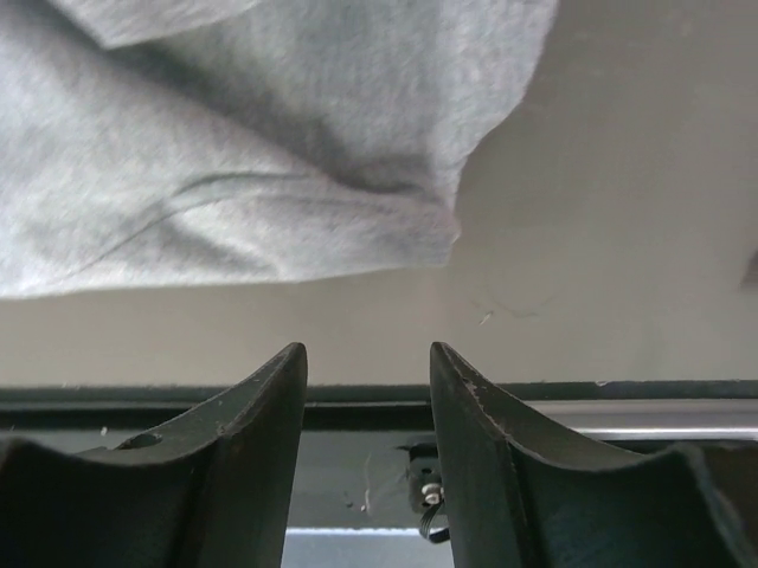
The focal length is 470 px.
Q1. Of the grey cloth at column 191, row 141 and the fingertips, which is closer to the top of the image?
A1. The grey cloth at column 191, row 141 is closer to the top edge than the fingertips.

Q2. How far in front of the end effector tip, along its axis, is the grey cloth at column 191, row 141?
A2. 4.2 cm or so.

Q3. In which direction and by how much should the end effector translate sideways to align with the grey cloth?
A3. Just about 5.2 cm left.

